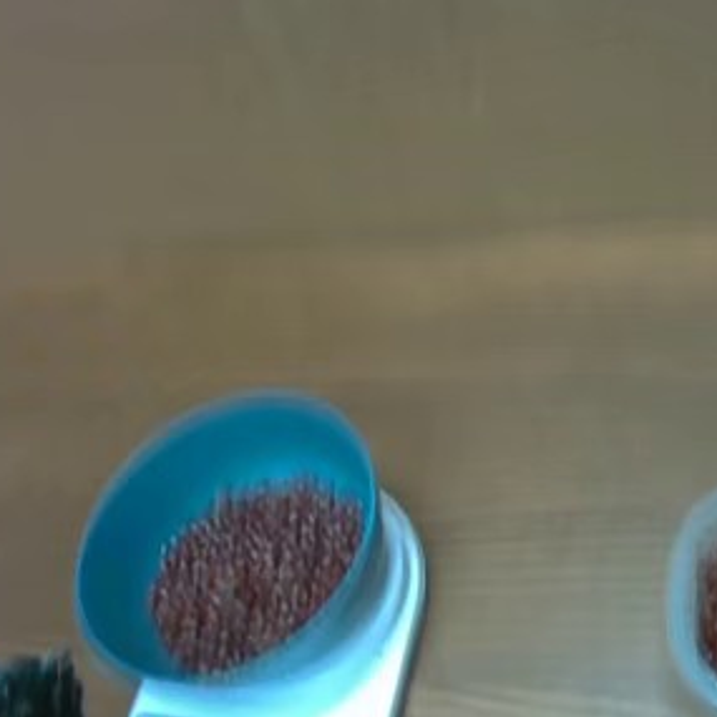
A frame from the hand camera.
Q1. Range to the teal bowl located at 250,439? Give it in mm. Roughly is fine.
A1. 489 mm

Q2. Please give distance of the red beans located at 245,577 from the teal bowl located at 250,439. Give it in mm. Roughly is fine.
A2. 83 mm

